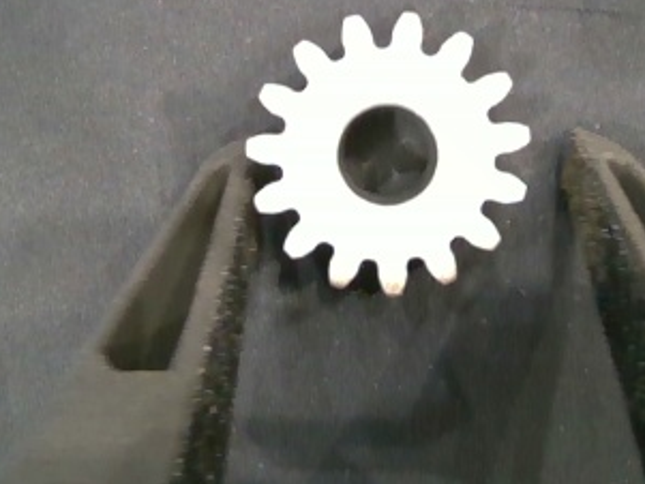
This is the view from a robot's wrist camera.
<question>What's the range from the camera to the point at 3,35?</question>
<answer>13.0 cm.</answer>
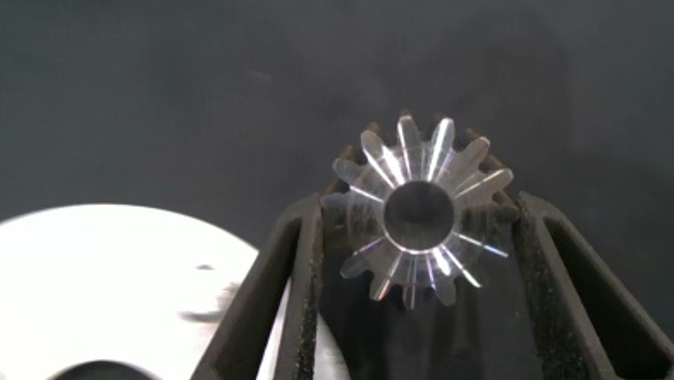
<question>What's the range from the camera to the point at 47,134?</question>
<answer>17.2 cm.</answer>
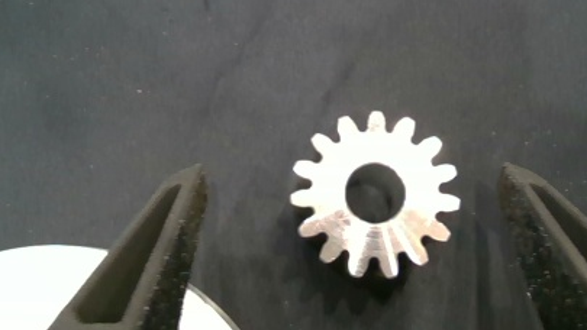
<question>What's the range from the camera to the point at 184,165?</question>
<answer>14.4 cm.</answer>
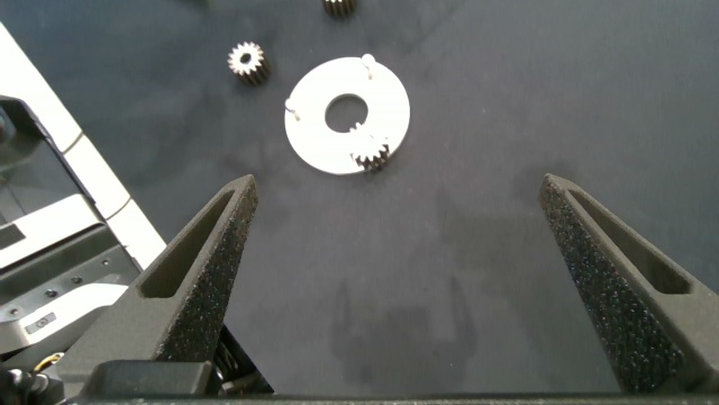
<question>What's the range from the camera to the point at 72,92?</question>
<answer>46.9 cm.</answer>
